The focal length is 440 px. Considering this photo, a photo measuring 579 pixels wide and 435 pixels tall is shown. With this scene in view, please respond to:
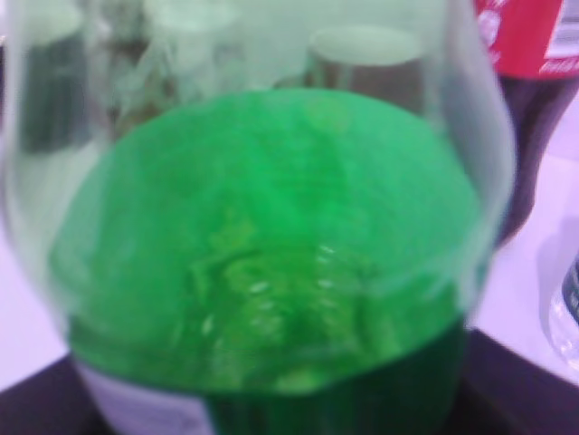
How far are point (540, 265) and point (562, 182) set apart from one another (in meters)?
0.065

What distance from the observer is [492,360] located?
0.073 m

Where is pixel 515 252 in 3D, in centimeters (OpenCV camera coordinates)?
(9.9, 2.3, 19.9)

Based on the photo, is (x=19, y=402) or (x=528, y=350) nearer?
(x=19, y=402)

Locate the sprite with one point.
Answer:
(272, 236)

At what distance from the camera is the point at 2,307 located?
0.183 meters

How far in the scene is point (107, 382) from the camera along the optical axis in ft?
0.224

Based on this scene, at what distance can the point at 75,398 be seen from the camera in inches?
2.51

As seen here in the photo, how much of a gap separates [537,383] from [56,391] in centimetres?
7.1

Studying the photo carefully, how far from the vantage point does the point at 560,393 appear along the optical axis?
6.3 cm

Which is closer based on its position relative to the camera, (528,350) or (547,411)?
(547,411)

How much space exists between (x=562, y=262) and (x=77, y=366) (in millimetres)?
192

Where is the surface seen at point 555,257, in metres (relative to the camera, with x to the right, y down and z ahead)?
(0.115, 0.025, 0.195)

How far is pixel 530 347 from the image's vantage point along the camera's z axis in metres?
0.162

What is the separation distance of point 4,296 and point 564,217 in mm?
253

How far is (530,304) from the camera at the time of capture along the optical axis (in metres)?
0.177

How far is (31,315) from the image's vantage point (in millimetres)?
179
